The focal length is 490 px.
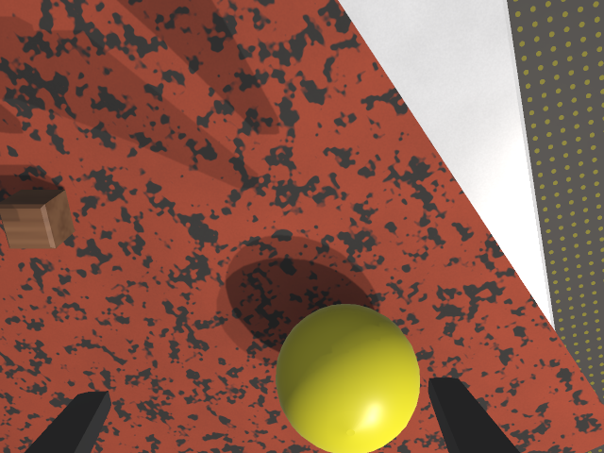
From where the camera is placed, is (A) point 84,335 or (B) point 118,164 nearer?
(B) point 118,164

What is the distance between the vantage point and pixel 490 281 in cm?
20.7

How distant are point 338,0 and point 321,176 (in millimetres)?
63

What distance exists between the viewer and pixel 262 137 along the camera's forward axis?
185 mm

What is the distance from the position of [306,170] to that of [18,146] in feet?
0.370

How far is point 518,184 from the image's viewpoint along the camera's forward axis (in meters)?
0.190

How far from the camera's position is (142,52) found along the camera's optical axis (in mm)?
174

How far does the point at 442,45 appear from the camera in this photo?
17.1 cm

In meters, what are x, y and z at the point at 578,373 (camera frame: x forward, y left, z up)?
(0.224, -0.128, -0.068)

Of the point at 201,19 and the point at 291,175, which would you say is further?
the point at 291,175

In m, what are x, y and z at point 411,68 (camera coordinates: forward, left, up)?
(0.174, -0.039, 0.057)

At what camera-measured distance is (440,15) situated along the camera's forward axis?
16.7cm

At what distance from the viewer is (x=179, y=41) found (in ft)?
0.564

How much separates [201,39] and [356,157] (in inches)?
2.77

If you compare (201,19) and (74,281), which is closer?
(201,19)

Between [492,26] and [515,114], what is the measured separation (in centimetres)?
3.3

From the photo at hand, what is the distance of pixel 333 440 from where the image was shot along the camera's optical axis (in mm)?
171
